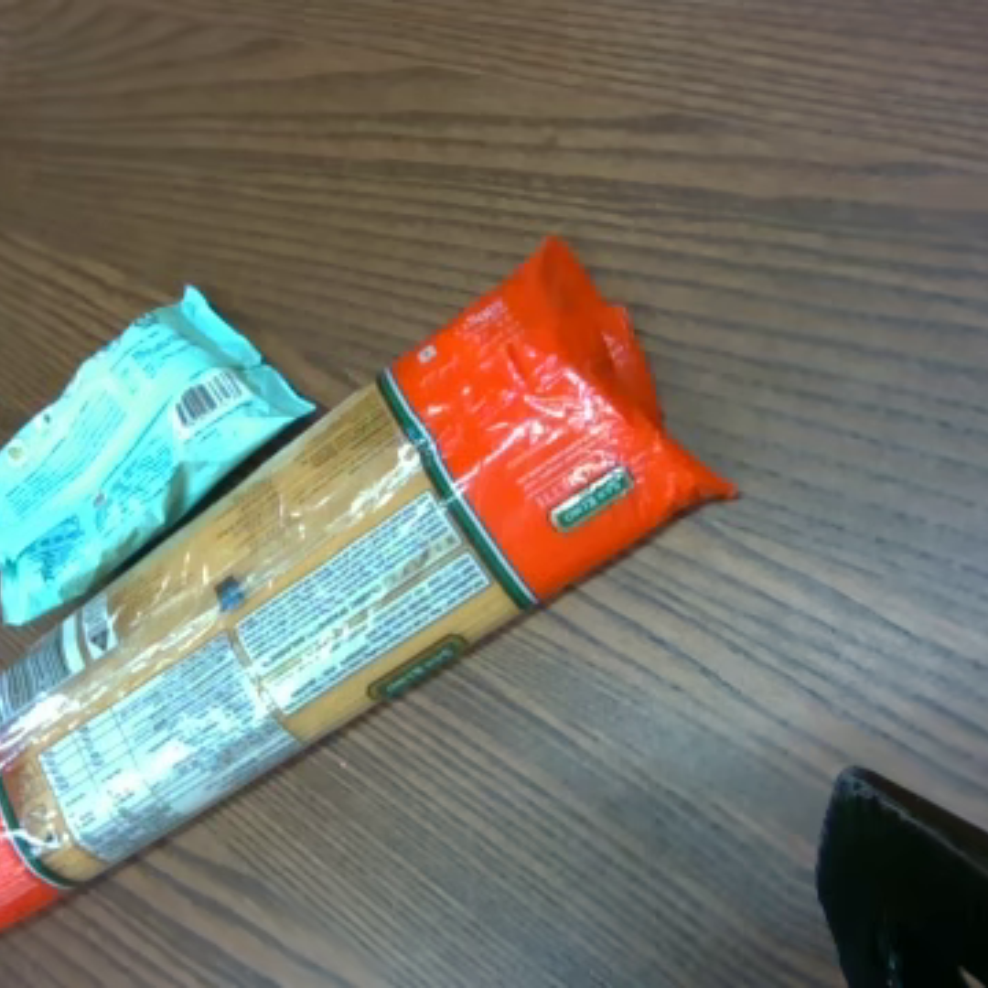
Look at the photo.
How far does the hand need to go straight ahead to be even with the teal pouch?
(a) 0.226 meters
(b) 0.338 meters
a

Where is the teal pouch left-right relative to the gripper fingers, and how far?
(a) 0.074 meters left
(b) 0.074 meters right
a

